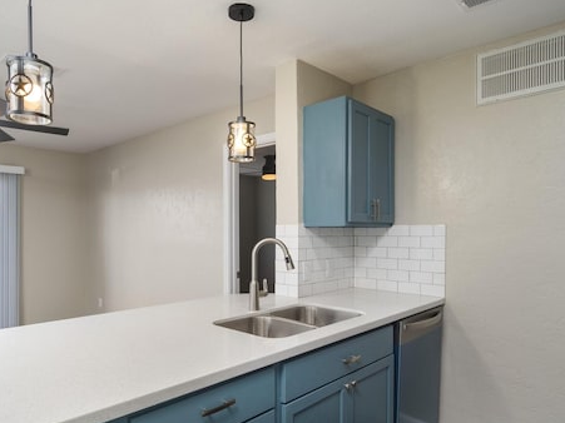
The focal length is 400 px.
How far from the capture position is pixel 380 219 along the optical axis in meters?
2.76

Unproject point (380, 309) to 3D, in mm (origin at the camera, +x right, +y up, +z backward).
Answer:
(531, -544, -2257)

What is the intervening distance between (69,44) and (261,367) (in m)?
2.21

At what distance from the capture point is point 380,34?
239cm

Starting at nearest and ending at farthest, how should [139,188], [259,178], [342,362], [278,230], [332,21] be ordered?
[342,362] → [332,21] → [278,230] → [139,188] → [259,178]

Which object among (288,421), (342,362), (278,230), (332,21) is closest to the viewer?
(288,421)

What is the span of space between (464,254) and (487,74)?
3.63 feet

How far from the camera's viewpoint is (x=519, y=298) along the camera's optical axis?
7.91 feet

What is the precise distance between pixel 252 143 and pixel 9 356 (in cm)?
141

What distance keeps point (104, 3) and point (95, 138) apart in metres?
3.08

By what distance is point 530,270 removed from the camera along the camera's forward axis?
238cm

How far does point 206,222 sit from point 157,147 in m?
1.23

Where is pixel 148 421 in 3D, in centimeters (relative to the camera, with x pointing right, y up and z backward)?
(-38, -60, -109)

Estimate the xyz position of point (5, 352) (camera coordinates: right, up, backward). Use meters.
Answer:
(-1.03, -0.52, -1.39)

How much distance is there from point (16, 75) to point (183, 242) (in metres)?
3.00

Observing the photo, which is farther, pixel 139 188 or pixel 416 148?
pixel 139 188

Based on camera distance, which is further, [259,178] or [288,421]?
[259,178]

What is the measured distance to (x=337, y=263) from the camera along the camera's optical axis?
2.94 m

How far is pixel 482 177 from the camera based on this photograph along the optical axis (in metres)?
2.55

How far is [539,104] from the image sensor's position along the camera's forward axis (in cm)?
237

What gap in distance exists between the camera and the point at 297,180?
8.72ft

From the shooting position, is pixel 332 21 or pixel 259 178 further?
pixel 259 178

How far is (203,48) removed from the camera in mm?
2469
